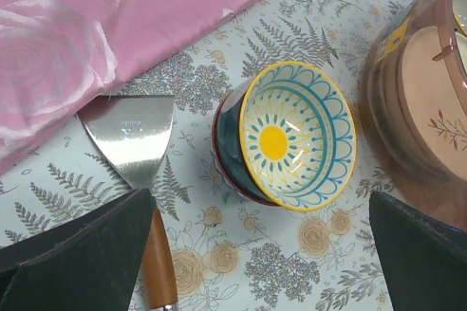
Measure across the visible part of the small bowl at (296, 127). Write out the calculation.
Physical size ~ 12.1 cm
Edge pixels: (297, 62), (297, 210)
Apparent size = 210 - 62 = 148 px
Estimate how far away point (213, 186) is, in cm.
35.8
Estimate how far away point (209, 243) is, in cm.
34.1
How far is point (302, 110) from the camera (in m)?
0.348
